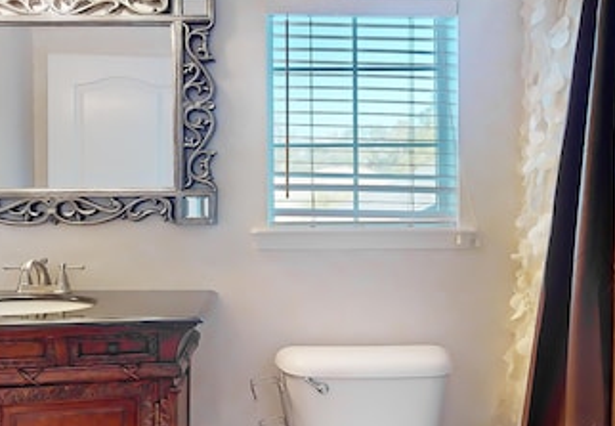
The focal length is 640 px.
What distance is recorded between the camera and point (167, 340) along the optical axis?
1.67m

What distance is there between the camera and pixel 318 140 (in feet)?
6.96

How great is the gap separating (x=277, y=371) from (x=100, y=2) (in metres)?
1.30

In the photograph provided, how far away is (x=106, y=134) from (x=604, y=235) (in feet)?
4.81

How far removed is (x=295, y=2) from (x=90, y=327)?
3.90 ft

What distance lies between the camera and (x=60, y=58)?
6.63 ft

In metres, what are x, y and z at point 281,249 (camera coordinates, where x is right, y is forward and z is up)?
(-0.09, 2.09, -0.12)

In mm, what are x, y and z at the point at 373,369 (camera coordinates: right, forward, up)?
(186, 1858, -446)

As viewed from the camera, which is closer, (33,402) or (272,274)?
(33,402)

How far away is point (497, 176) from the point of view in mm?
2121

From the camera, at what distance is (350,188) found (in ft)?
6.99

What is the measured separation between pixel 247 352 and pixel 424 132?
0.93 metres

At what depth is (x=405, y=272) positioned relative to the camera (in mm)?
2112

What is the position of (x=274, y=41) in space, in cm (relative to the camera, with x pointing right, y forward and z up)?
(-11, 209, 56)

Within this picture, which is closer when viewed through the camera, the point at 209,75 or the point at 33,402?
the point at 33,402

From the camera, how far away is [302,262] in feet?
6.89

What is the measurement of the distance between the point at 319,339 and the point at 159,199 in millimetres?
685

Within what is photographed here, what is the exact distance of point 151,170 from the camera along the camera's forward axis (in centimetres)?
205

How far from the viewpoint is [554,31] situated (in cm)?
183

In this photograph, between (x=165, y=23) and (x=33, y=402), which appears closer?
(x=33, y=402)

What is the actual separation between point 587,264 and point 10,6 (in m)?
1.83
